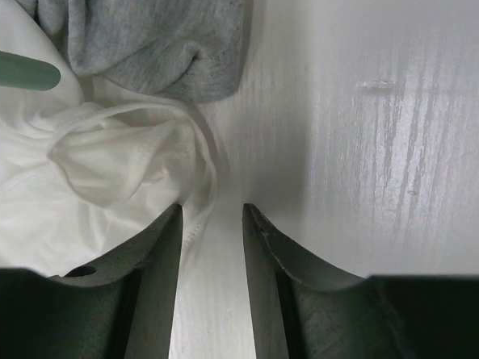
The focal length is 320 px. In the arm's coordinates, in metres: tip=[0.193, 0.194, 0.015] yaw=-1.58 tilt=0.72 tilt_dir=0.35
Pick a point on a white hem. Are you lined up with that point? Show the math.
White hem: pixel (196, 214)
Going straight down, the gripper lands at: (215, 207)
Offset right in the picture: about -0.010 m
Offset up in the picture: about -0.003 m
Picture right, in the arm's axes = (cos(yaw), sin(yaw)) = (cos(-1.58), sin(-1.58)) = (-0.009, -1.000)
Picture up, in the arm's axes = (-sin(yaw), cos(yaw)) = (1.000, -0.009)
Move = offset right * picture right + offset up * picture up = -0.010 * (-0.009, -1.000) + (-0.003) * (1.000, -0.009) = (-0.003, 0.010) m
Goal = tip + move = (0.193, 0.194) + (-0.003, 0.010) = (0.190, 0.204) m
Length of the move = sqrt((-0.003)^2 + 0.010^2) = 0.010 m
Lined up (within 0.02 m)? 0.010 < 0.02, so yes
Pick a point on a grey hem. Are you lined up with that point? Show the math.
Grey hem: pixel (156, 28)
Going straight down, the gripper lands at: (215, 207)
Offset right in the picture: about -0.020 m
Offset up in the picture: about 0.079 m
Picture right, in the arm's axes = (cos(yaw), sin(yaw)) = (cos(-1.58), sin(-1.58)) = (-0.009, -1.000)
Picture up, in the arm's axes = (-sin(yaw), cos(yaw)) = (1.000, -0.009)
Move = offset right * picture right + offset up * picture up = -0.020 * (-0.009, -1.000) + 0.079 * (1.000, -0.009) = (0.079, 0.019) m
Goal = tip + move = (0.193, 0.194) + (0.079, 0.019) = (0.272, 0.213) m
Length of the move = sqrt(0.079^2 + 0.019^2) = 0.081 m
Lined up (within 0.02 m)? 0.081 >= 0.02, so no
